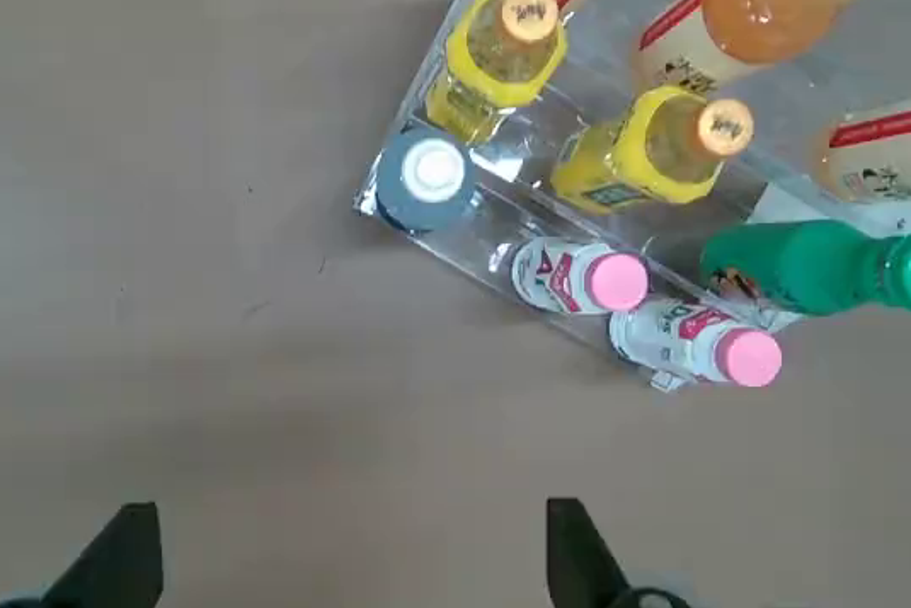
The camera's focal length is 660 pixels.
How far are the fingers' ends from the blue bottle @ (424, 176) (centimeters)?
roughly 28.1 centimeters

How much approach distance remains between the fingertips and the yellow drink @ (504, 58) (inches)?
roughly 8.2 inches

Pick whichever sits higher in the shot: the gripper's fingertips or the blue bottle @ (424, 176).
the blue bottle @ (424, 176)

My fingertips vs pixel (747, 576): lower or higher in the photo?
higher

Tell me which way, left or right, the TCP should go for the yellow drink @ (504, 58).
right

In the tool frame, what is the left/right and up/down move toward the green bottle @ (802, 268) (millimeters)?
right: 273 millimeters, up: 26 millimeters

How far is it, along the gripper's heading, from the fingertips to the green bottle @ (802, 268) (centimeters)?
roughly 27.7 centimeters

